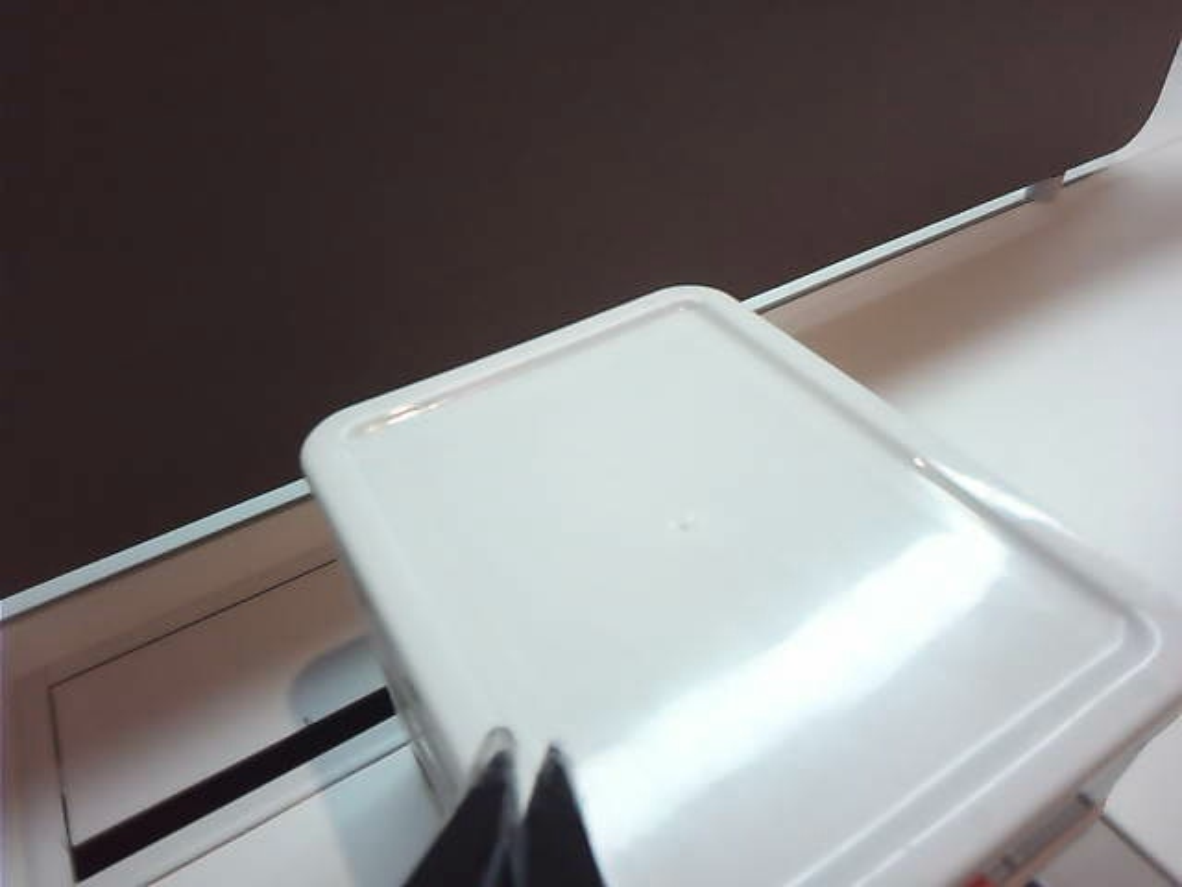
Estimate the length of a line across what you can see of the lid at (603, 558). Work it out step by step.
Actual size ≈ 16.8 cm
Edge pixels: (378, 399), (1003, 841)
Size in pixels = sqrt((1003 - 378)^2 + (841 - 399)^2) = 765 px
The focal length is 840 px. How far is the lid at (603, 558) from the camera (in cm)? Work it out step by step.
Depth = focal length * actual size / size in pixels = 840 * 16.8 / 765 = 18.4 cm
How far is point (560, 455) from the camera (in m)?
0.202
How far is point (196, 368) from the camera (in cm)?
32.9
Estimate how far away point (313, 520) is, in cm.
41.2
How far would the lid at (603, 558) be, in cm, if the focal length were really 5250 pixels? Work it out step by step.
Depth = focal length * actual size / size in pixels = 5250 * 16.8 / 765 = 115.3 cm
